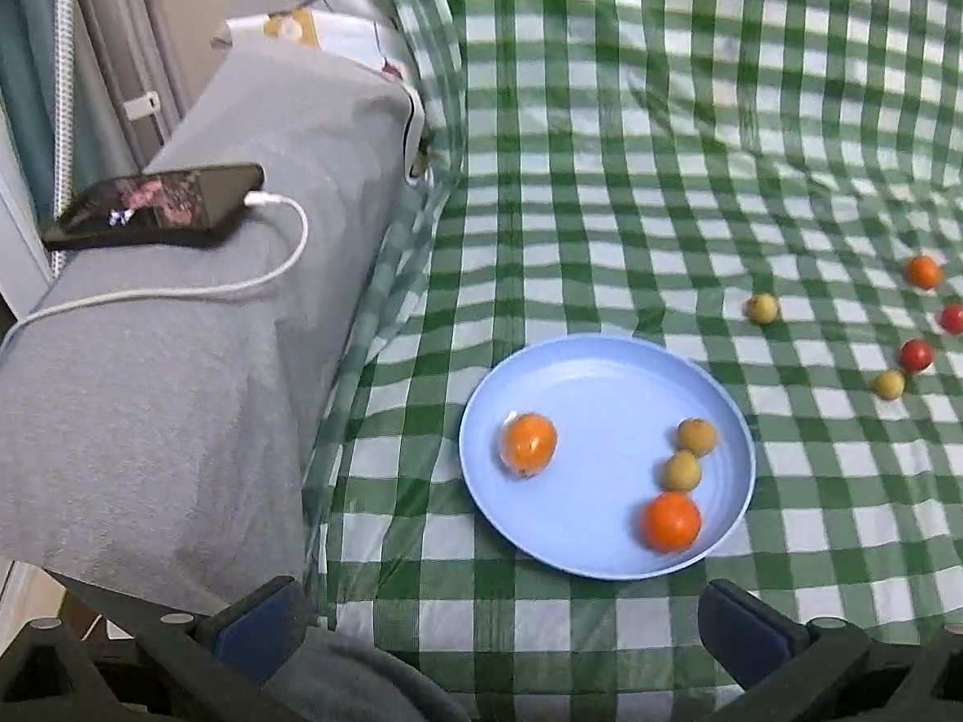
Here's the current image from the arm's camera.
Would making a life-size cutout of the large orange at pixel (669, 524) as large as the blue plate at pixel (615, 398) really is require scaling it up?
Yes.
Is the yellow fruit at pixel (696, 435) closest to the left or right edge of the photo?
Right.
